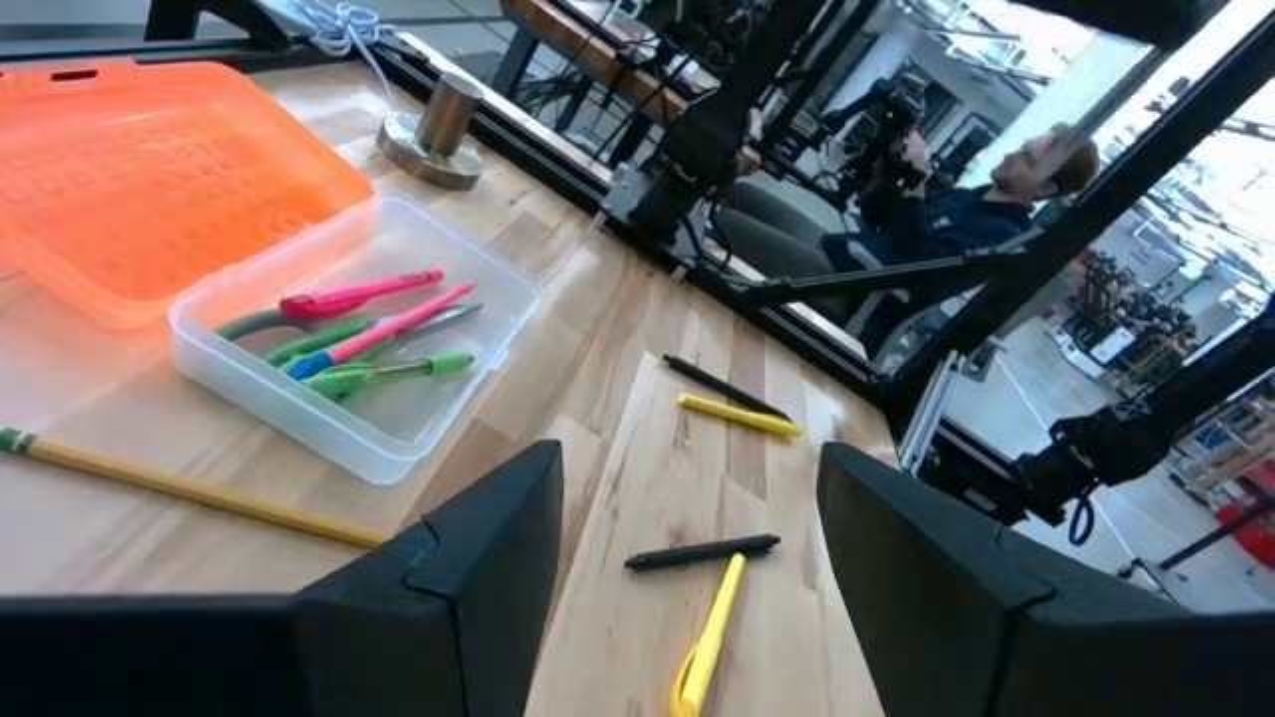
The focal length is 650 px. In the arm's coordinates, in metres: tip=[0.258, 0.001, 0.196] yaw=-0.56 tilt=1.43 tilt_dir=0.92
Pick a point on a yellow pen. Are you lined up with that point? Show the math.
Yellow pen: pixel (692, 680)
Where the gripper would land if lowered straight down: below the image
Gap right in the image ≈ 0.133 m
Gap up in the image ≈ 0.118 m
Image right, in the arm's axes = (cos(yaw), sin(yaw)) = (cos(-0.56), sin(-0.56)) = (0.847, -0.531)
Image up, in the arm's axes = (-sin(yaw), cos(yaw)) = (0.531, 0.847)
Move = gap right * image right + gap up * image up = 0.133 * (0.847, -0.531) + 0.118 * (0.531, 0.847) = (0.175, 0.029) m
Goal = tip + move = (0.258, 0.001) + (0.175, 0.029) = (0.433, 0.030) m
Length of the move = sqrt(0.175^2 + 0.029^2) = 0.177 m
Lined up (within 0.02 m)? 0.177 >= 0.02, so no
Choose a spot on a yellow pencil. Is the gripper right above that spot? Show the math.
Yellow pencil: pixel (144, 475)
Where the gripper would land if lowered straight down: below the image
Gap right in the image ≈ -0.129 m
Gap up in the image ≈ 0.112 m
Image right, in the arm's axes = (cos(yaw), sin(yaw)) = (cos(-0.56), sin(-0.56)) = (0.847, -0.531)
Image up, in the arm's axes = (-sin(yaw), cos(yaw)) = (0.531, 0.847)
Move = gap right * image right + gap up * image up = -0.129 * (0.847, -0.531) + 0.112 * (0.531, 0.847) = (-0.050, 0.163) m
Goal = tip + move = (0.258, 0.001) + (-0.050, 0.163) = (0.208, 0.164) m
Length of the move = sqrt((-0.050)^2 + 0.163^2) = 0.170 m
Lined up (within 0.02 m)? 0.170 >= 0.02, so no
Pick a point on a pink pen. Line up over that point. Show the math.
Pink pen: pixel (311, 307)
Where the gripper would land if lowered straight down: below the image
Gap right in the image ≈ -0.124 m
Gap up in the image ≈ 0.233 m
Image right, in the arm's axes = (cos(yaw), sin(yaw)) = (cos(-0.56), sin(-0.56)) = (0.847, -0.531)
Image up, in the arm's axes = (-sin(yaw), cos(yaw)) = (0.531, 0.847)
Move = gap right * image right + gap up * image up = -0.124 * (0.847, -0.531) + 0.233 * (0.531, 0.847) = (0.019, 0.263) m
Goal = tip + move = (0.258, 0.001) + (0.019, 0.263) = (0.277, 0.264) m
Length of the move = sqrt(0.019^2 + 0.263^2) = 0.264 m
Lined up already (within 0.02 m)? 0.264 >= 0.02, so no
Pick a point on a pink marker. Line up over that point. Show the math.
Pink marker: pixel (355, 345)
Where the gripper would land if lowered straight down: below the image
Gap right in the image ≈ -0.093 m
Gap up in the image ≈ 0.222 m
Image right, in the arm's axes = (cos(yaw), sin(yaw)) = (cos(-0.56), sin(-0.56)) = (0.847, -0.531)
Image up, in the arm's axes = (-sin(yaw), cos(yaw)) = (0.531, 0.847)
Move = gap right * image right + gap up * image up = -0.093 * (0.847, -0.531) + 0.222 * (0.531, 0.847) = (0.039, 0.237) m
Goal = tip + move = (0.258, 0.001) + (0.039, 0.237) = (0.297, 0.238) m
Length of the move = sqrt(0.039^2 + 0.237^2) = 0.240 m
Lined up already (within 0.02 m)? 0.240 >= 0.02, so no
